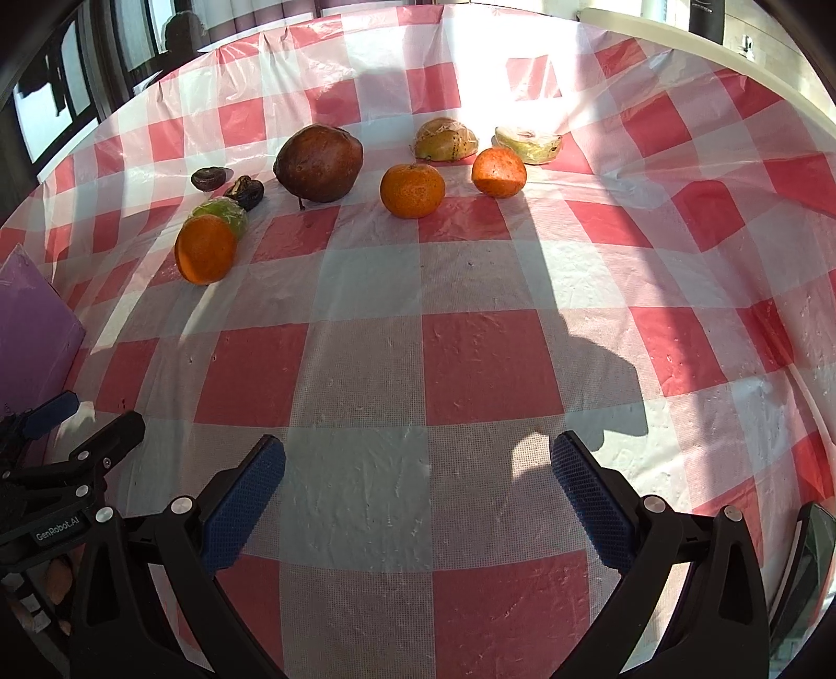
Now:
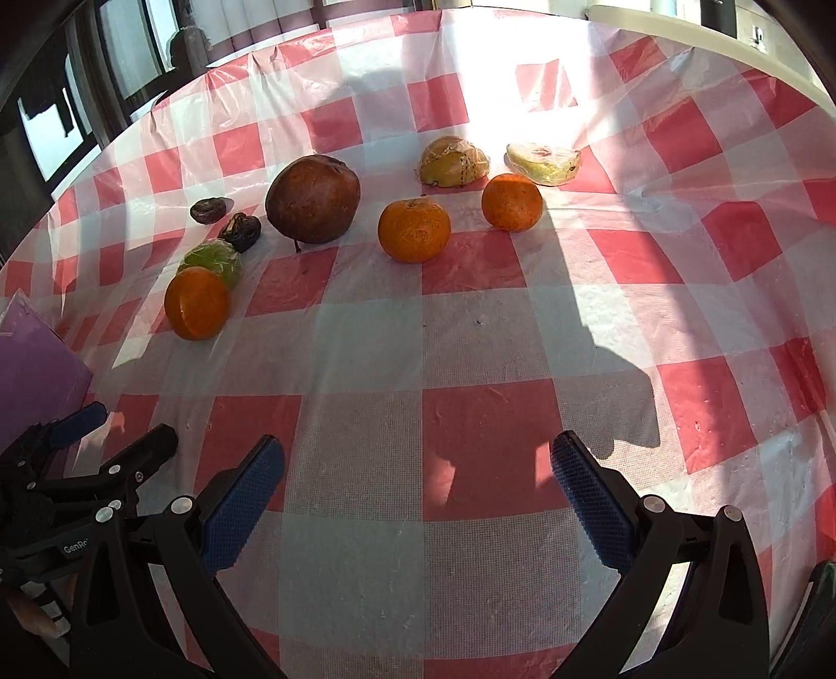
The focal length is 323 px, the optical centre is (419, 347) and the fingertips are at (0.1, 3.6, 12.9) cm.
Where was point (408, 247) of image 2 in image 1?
[407, 202]
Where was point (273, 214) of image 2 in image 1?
[283, 173]
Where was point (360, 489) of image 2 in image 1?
[365, 399]
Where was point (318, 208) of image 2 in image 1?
[326, 168]
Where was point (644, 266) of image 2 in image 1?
[617, 232]
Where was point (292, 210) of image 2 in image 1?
[302, 169]
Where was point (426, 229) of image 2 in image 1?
[425, 186]
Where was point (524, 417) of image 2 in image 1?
[513, 338]
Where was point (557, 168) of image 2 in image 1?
[540, 147]
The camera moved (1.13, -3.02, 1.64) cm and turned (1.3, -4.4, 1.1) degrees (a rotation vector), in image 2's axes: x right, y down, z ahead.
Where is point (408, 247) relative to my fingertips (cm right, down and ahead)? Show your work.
Match in image 1: (407, 202)
Lens distortion: too large to triangulate
Estimated depth ≈ 17.0 cm
Right of the camera ≈ -0.6 cm
Down from the camera ≈ -5.5 cm
From the fingertips = (right, down, depth) − fingertips = (-0.6, -5.5, 17.0) − (0.1, 3.6, 12.9) = (-0.7, -9.1, 4.1) cm
Would closing now pinch that exact spot? no
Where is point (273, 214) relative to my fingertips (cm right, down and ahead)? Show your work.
Match in image 1: (283, 173)
Lens distortion: too large to triangulate
Estimated depth ≈ 18.1 cm
Right of the camera ≈ -9.5 cm
Down from the camera ≈ -8.6 cm
From the fingertips = (right, down, depth) − fingertips = (-9.5, -8.6, 18.1) − (0.1, 3.6, 12.9) = (-9.6, -12.2, 5.2) cm
Would closing now pinch that exact spot? no
